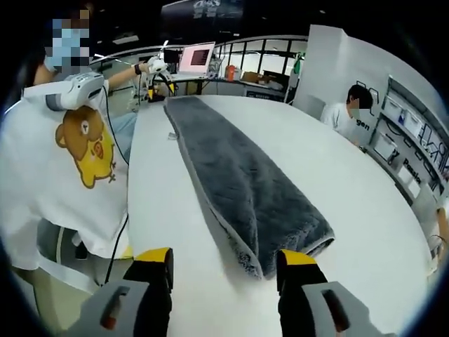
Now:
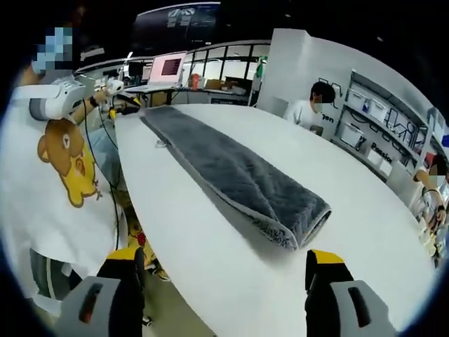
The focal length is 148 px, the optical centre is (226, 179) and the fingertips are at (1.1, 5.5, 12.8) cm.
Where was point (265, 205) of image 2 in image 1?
[249, 219]
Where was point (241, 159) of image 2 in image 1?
[248, 160]
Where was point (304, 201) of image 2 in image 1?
[303, 221]
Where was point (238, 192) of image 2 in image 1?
[226, 198]
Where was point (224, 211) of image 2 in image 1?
[207, 218]
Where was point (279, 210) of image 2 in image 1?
[267, 228]
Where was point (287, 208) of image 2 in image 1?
[279, 226]
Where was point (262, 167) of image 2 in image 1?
[267, 172]
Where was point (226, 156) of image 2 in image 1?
[231, 156]
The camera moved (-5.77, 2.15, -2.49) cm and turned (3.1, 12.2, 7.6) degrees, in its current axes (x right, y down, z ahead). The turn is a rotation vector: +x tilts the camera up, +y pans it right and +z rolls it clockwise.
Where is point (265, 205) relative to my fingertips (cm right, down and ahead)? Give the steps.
In image 1: (249, 219)
Lens distortion: small
Without the rotation = (249, 219) rotated by (-3.1, -12.2, -7.6) degrees = (223, 226)
Disparity in x = 223 - 265 = -42 px
Pixels from centre = 223 - 226 = -3 px
Depth = (focal length × move right - pixels from centre × move ahead) / disparity = (148 × (-5.77) - (-3) × (-2.49)) / (-42) = (-853.96 - 7.47) / (-42) = -861.43 / (-42) = 20.5 cm
Right of the camera ≈ 5.6 cm
Down from the camera ≈ 3.6 cm
Offset = (right, down, depth) - fingertips = (5.6, 3.6, 20.5) - (1.1, 5.5, 12.8) = (4.5, -1.9, 7.7) cm
Is that point where the fingertips would close? no
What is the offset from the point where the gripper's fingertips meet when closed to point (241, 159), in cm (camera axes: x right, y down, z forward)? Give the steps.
In image 1: (248, 160)
Lens distortion: small
Without the rotation = (248, 160) rotated by (-3.1, -12.2, -7.6) degrees = (214, 168)
Disparity in x = 214 - 241 = -27 px
Pixels from centre = 214 - 226 = -12 px
Depth = (focal length × move right - pixels from centre × move ahead) / disparity = (148 × (-5.77) - (-12) × (-2.49)) / (-27) = (-853.96 - 29.88) / (-27) = -883.84 / (-27) = 32.7 cm
Right of the camera ≈ 3.5 cm
Down from the camera ≈ -4.7 cm
Offset = (right, down, depth) - fingertips = (3.5, -4.7, 32.7) - (1.1, 5.5, 12.8) = (2.4, -10.2, 19.9) cm
Is that point where the fingertips would close? no
